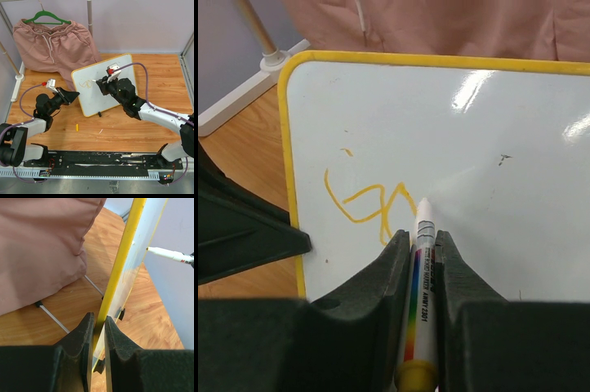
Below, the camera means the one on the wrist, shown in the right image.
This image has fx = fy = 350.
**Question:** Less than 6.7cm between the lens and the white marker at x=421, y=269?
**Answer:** no

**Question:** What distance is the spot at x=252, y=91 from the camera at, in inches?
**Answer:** Close to 24.1in.

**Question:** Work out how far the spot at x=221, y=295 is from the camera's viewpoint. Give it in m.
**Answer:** That's 0.434m.

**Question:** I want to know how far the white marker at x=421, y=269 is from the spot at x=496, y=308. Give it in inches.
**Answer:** Looks like 3.2in.

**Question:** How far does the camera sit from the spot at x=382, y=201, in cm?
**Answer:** Approximately 21.4cm.

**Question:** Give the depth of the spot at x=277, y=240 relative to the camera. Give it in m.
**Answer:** That's 0.238m.

